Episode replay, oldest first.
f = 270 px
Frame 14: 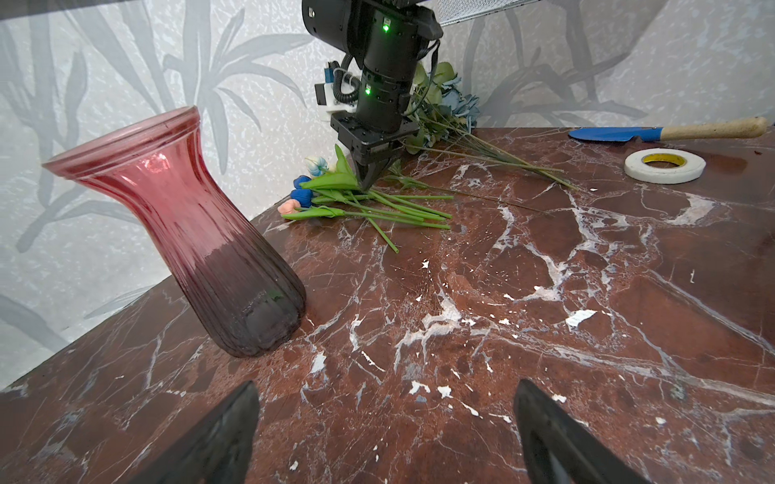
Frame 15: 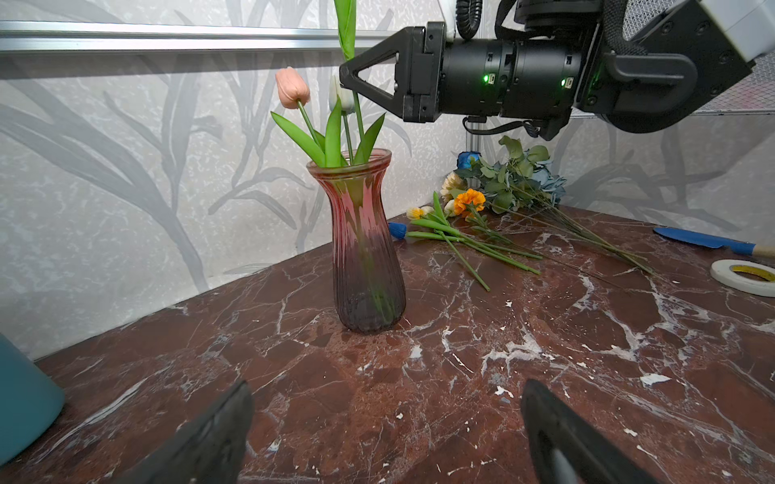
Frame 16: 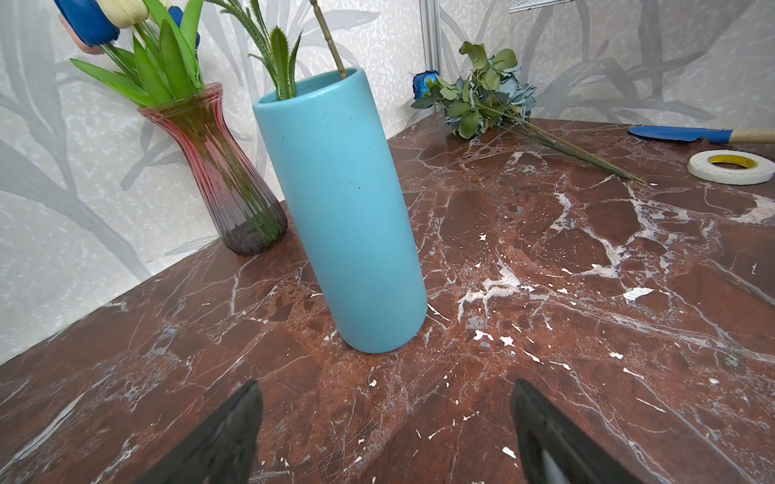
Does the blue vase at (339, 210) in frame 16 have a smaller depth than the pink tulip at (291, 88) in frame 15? Yes.
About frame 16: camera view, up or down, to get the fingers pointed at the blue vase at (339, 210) Up.
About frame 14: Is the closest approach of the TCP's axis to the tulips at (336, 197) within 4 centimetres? No.
